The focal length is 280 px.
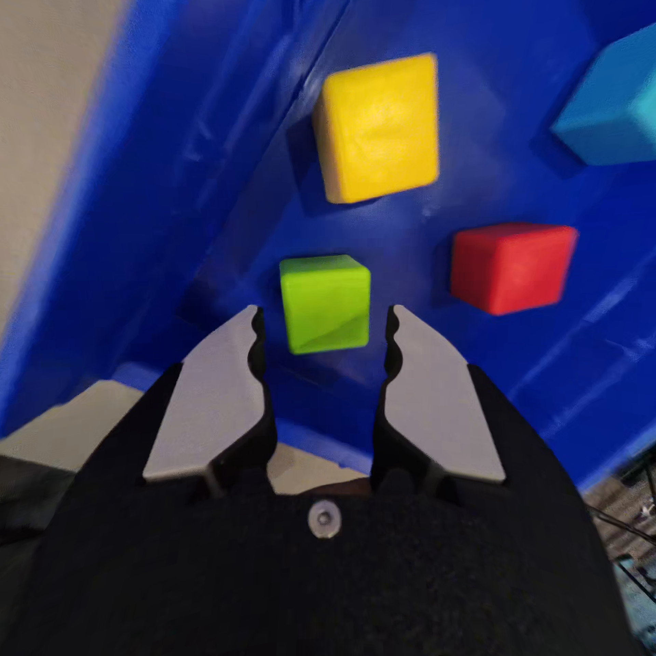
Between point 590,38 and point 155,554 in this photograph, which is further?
point 590,38

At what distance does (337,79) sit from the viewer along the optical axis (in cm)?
9.5

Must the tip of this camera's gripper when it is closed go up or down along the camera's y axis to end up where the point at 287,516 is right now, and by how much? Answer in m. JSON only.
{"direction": "down", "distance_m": 0.043}

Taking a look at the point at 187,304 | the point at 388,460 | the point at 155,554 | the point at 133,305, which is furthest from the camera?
the point at 187,304

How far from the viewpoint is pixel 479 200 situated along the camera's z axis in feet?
0.54

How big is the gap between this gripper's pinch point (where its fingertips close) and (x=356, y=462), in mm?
98

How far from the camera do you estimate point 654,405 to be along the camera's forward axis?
0.406ft

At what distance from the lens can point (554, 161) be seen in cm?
16.3

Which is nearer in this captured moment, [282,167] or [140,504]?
[140,504]

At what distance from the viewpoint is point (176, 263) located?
11.4cm

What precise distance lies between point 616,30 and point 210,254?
0.24 m

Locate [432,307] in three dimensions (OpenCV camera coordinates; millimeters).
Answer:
(73, -14, 192)

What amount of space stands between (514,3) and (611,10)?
0.05 m

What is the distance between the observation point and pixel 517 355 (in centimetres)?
17.6

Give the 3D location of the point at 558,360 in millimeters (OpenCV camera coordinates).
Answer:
(132, 19, 158)

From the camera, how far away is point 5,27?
106 millimetres

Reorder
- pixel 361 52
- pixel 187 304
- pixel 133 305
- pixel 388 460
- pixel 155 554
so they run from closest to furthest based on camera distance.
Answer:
pixel 155 554 < pixel 388 460 < pixel 133 305 < pixel 361 52 < pixel 187 304

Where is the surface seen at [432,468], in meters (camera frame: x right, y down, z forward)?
(0.024, 0.032, 0.062)

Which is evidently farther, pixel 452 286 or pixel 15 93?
pixel 452 286

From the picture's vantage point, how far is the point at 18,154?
0.12 metres

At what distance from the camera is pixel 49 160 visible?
0.12 m

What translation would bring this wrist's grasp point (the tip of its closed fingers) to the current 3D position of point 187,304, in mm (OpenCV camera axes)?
(-82, -4, 18)

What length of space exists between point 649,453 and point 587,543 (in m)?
2.55

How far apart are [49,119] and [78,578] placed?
0.17 metres

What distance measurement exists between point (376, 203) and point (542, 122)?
10.2 centimetres

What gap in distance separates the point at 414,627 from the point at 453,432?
40mm

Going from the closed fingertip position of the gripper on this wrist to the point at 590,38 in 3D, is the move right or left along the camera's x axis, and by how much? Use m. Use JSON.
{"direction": "right", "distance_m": 0.135}
